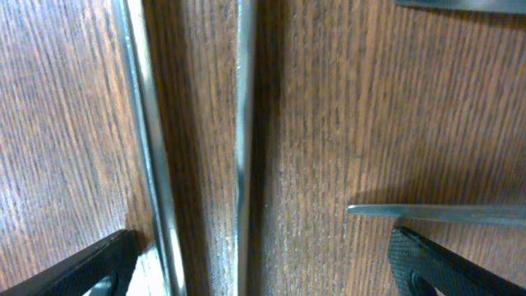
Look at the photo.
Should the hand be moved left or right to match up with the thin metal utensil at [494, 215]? That's right.
